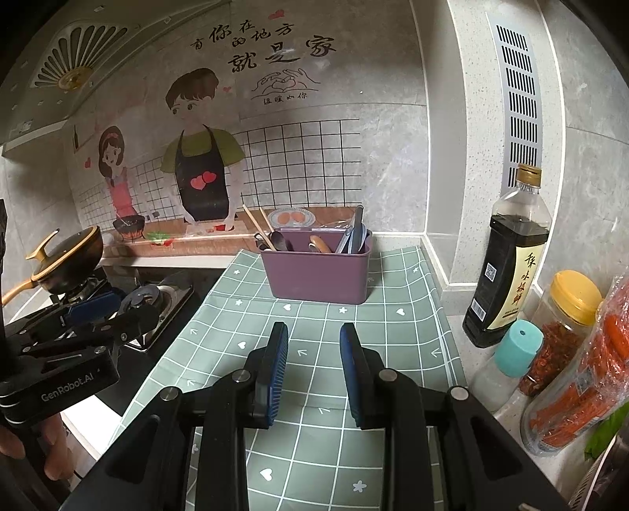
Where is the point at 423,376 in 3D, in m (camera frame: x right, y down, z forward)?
(0.145, 0.145, 0.273)

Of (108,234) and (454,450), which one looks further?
(108,234)

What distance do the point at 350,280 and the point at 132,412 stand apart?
1.335 feet

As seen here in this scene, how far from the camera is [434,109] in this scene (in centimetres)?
33.5

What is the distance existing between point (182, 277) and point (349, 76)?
54.4 cm

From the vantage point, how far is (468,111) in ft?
0.69

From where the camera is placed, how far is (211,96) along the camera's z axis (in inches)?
16.47

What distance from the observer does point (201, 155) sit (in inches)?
19.82

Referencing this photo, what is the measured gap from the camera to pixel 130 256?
28.33 inches

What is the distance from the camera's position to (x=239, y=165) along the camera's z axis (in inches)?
19.88

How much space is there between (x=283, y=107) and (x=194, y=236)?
42.5 centimetres

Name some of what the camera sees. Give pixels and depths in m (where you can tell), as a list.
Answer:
- purple utensil holder [317, 275]: 0.400 m
- red bag [590, 385]
- lidded black wok [67, 260]
- dark spoon [277, 240]: 0.430 m
- teal-capped bottle [515, 346]
- yellow-lidded jar [570, 303]

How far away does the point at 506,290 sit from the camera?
23.2cm

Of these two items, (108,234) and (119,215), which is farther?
(108,234)

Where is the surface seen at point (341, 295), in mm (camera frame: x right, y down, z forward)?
(47, 49, 412)

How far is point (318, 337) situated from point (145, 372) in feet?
0.98

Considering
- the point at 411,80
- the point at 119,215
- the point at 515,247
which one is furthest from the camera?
the point at 119,215

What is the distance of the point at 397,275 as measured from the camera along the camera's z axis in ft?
1.54
